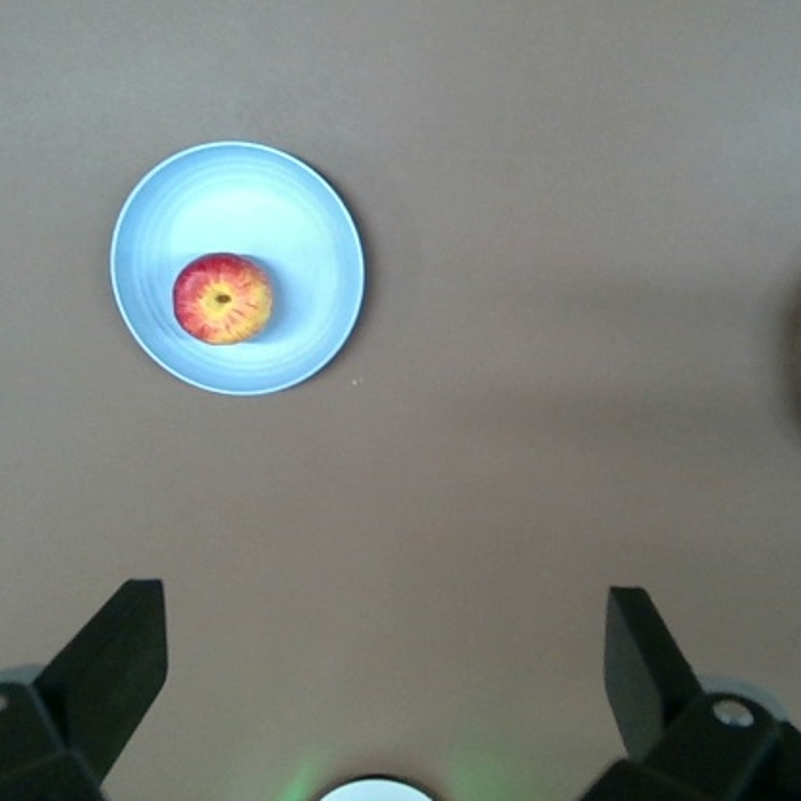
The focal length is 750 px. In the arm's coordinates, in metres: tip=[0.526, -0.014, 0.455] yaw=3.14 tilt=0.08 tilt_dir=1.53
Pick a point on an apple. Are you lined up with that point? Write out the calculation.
Apple: at (220, 294)
Where the gripper would land: (423, 328)
Offset right in the image ≈ -0.148 m
Offset up in the image ≈ 0.037 m
Image right, in the arm's axes = (cos(yaw), sin(yaw)) = (cos(3.14), sin(3.14)) = (-1.000, 0.002)
Image up, in the arm's axes = (-sin(yaw), cos(yaw)) = (-0.002, -1.000)
Move = offset right × image right + offset up × image up = -0.148 × (-1.000, 0.002) + 0.037 × (-0.002, -1.000) = (0.148, -0.037) m
Target = tip + move = (0.526, -0.014) + (0.148, -0.037) = (0.674, -0.051) m
Length of the move = √(0.148² + (-0.037)²) = 0.153 m
Lined up (within 0.02 m)? 0.153 ≥ 0.02, so no
